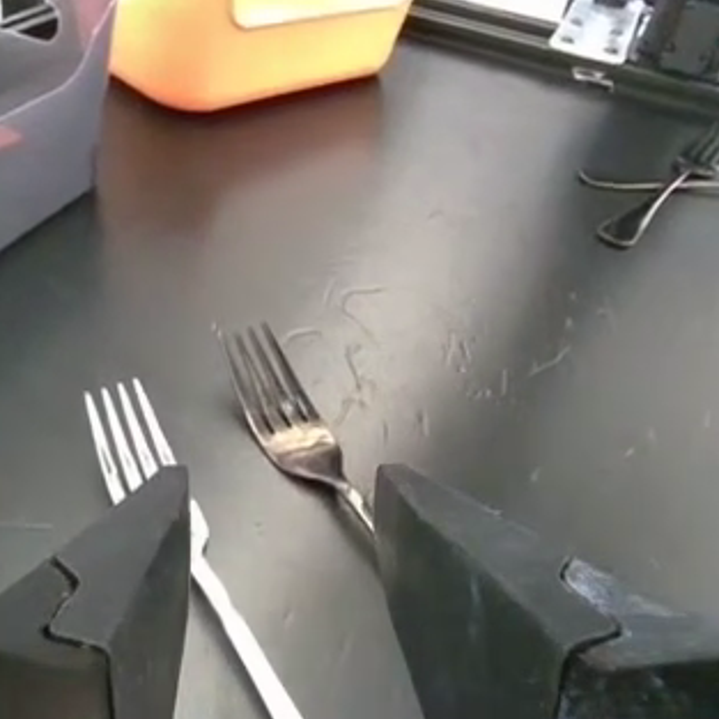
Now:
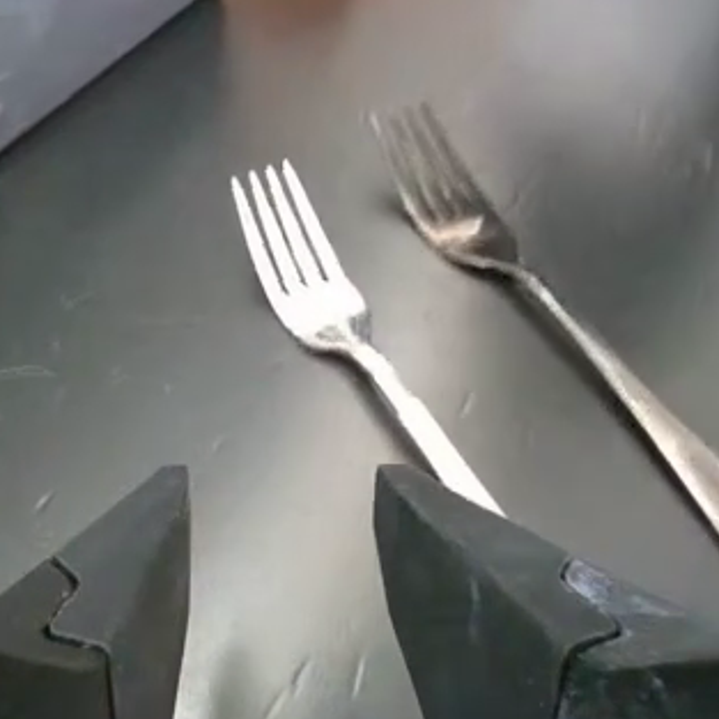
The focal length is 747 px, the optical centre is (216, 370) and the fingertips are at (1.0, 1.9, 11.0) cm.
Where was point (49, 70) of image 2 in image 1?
out of view
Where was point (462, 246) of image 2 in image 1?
[294, 459]
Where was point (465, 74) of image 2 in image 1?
[300, 297]
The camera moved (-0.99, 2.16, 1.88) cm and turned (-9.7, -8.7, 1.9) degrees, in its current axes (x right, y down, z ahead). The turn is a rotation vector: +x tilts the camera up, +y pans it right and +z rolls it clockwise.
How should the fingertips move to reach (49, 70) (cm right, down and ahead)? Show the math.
Same point in image 1: out of view, so can't triangulate
Estimated depth ≈ 24.2 cm
Right of the camera = (x − centre x) × depth ÷ focal length = (49 − 216) × 24.2 ÷ 747 = -5.4 cm
Down from the camera = (y − centre y) × depth ÷ focal length = (70 − 370) × 24.2 ÷ 747 = -9.7 cm
From the fingertips = (right, down, depth) − fingertips = (-5.4, -9.7, 24.2) − (1.0, 1.9, 11.0) = (-6.4, -11.6, 13.2) cm
Between the fingers? no
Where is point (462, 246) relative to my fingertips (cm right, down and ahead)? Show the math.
Same point in image 1: (294, 459)
Lens distortion: small
Corrected for the turn = (294, 459) rotated by (9.7, 8.7, -1.9) degrees = (412, 328)
Disparity in y = 328 − 246 = 82 px
Pixels from centre = 328 − 370 = -42 px
Depth = (focal length × move down − pixels from centre × move ahead) ÷ disparity = (747 × 2.16 − (-42) × 1.88) ÷ 82 = (1613.52 − (-78.96)) ÷ 82 = 1692.48 ÷ 82 = 20.6 cm
Right of the camera = (x − centre x) × depth ÷ focal length = (462 − 216) × 20.6 ÷ 747 = 6.8 cm
Down from the camera = (y − centre y) × depth ÷ focal length = (246 − 370) × 20.6 ÷ 747 = -3.4 cm
From the fingertips = (right, down, depth) − fingertips = (6.8, -3.4, 20.6) − (1.0, 1.9, 11.0) = (5.8, -5.3, 9.6) cm
Between the fingers? no
